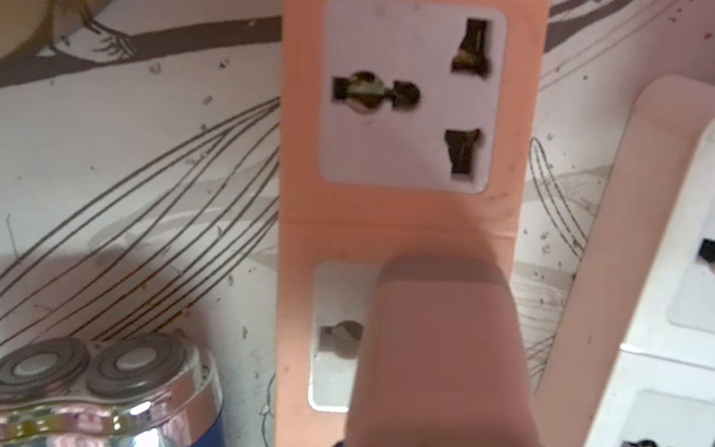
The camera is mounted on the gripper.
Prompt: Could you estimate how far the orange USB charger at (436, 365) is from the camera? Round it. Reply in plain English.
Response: The depth at the orange USB charger at (436, 365) is 8cm.

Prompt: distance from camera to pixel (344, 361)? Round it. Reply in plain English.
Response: The depth at pixel (344, 361) is 12cm.

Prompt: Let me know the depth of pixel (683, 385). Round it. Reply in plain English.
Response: The depth of pixel (683, 385) is 12cm.

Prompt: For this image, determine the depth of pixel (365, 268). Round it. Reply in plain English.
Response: The distance from the camera to pixel (365, 268) comes out to 11cm.

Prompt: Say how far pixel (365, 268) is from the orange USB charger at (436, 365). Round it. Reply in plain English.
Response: Measured point to point, pixel (365, 268) and the orange USB charger at (436, 365) are 4cm apart.

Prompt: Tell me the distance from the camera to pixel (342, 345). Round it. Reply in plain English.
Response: Pixel (342, 345) lies at roughly 12cm from the camera.

